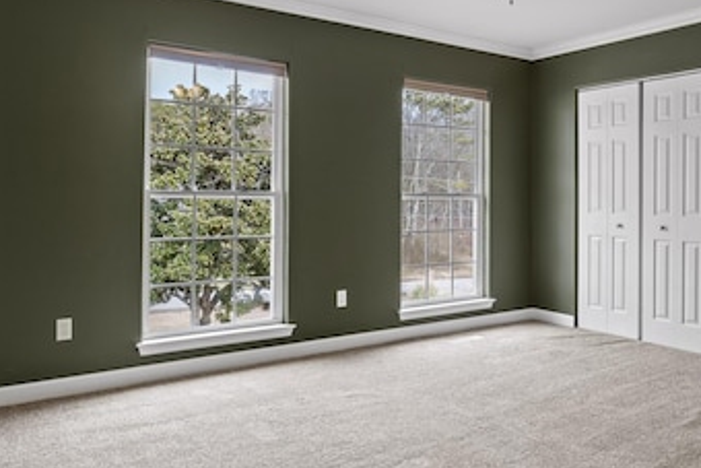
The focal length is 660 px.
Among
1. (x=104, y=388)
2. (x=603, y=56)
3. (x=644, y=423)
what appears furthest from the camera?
(x=603, y=56)

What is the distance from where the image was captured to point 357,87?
5.10 metres

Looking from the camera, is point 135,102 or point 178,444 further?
point 135,102

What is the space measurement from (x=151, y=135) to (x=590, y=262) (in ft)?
11.8

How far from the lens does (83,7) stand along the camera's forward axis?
4.15 m

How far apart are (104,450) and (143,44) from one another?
7.89 ft

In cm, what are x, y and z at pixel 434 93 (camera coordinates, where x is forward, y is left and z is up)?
(557, -73, 120)

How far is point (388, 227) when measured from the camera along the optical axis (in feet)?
17.3

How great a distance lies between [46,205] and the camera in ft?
13.4

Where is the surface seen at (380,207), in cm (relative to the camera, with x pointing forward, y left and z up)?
(523, -26, 22)

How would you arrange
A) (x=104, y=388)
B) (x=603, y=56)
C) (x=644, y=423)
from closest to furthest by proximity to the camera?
(x=644, y=423) < (x=104, y=388) < (x=603, y=56)

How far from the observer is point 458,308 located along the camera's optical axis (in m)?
5.65

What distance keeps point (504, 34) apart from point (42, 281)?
12.6ft

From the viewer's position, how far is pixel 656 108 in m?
4.90

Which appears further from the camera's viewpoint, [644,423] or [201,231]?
[201,231]

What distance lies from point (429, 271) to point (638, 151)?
1991 millimetres

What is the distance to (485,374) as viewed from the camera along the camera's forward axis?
432 centimetres

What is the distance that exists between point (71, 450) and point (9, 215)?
1.43 m

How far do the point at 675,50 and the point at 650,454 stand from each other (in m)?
3.23

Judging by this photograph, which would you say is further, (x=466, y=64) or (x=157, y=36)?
(x=466, y=64)

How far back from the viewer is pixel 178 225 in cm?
453

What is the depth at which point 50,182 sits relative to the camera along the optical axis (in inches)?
161

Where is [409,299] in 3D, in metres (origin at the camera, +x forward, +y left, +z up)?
(5.53, -0.51, -0.54)
